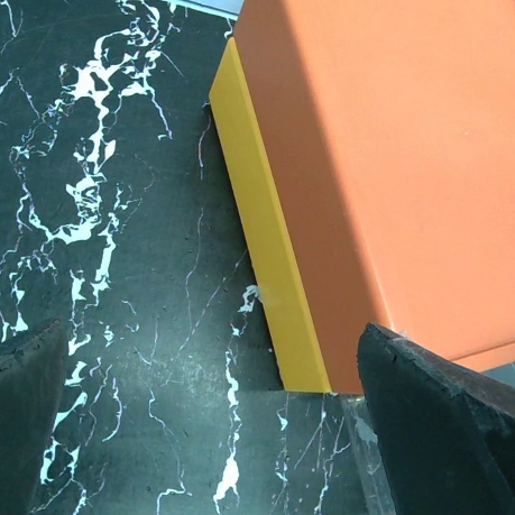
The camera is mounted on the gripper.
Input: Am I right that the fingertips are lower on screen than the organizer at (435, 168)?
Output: yes
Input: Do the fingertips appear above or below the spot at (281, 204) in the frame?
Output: below
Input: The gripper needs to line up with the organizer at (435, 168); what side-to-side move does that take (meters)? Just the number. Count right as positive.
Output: +0.108
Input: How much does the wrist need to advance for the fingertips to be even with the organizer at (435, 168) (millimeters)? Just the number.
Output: 109
